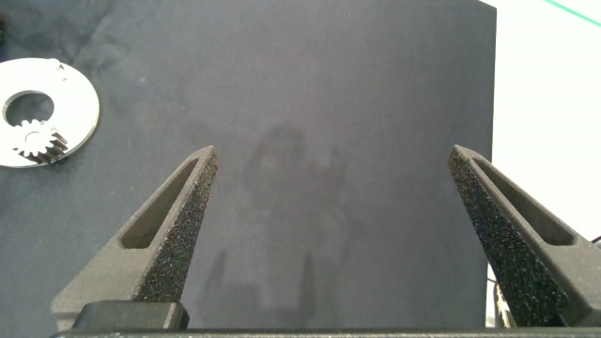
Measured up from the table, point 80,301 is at 302 millimeters.
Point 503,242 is 303 millimeters above the table.
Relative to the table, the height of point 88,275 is 298 millimeters.
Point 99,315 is 306 millimeters above the table.
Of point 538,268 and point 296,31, point 538,268 is higher.
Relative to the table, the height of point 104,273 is 298 millimeters.
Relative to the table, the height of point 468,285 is 0 millimeters.
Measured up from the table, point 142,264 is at 298 millimeters.
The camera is 380 millimeters above the table.
